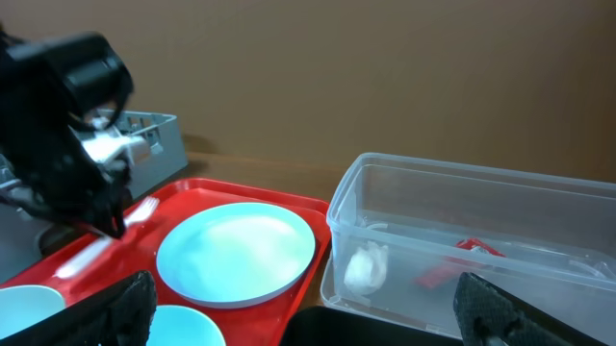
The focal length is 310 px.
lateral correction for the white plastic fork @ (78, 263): Left.
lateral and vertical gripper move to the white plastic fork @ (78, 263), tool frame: 11 inches to the left, 7 inches down.
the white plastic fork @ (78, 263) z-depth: 14 inches.
